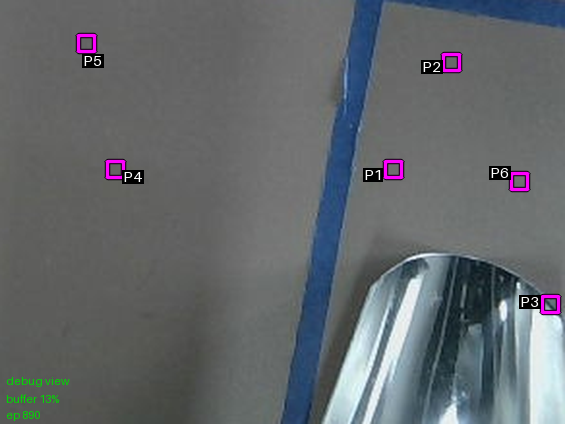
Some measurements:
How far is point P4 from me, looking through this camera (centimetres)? 34.0cm
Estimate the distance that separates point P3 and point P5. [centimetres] 19.8cm
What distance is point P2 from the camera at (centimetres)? 33.2cm
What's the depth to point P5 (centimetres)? 33.6cm
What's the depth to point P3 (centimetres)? 33.4cm
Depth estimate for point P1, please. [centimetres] 33.7cm
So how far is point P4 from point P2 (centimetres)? 13.3cm
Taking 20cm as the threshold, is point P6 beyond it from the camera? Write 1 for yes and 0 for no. 1
